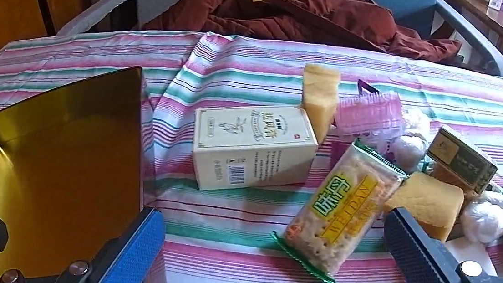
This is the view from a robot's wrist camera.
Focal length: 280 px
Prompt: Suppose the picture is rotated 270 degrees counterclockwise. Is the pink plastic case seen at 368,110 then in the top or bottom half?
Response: Bottom

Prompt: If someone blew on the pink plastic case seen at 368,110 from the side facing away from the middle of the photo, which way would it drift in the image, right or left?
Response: Left

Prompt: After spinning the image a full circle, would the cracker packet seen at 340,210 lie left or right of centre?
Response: Right

